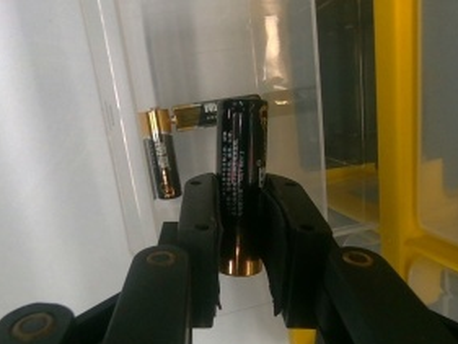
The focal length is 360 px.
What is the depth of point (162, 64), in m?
0.216
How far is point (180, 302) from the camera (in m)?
0.060
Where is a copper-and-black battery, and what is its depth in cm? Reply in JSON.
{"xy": [242, 113], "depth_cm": 9.9}
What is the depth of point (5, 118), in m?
0.205
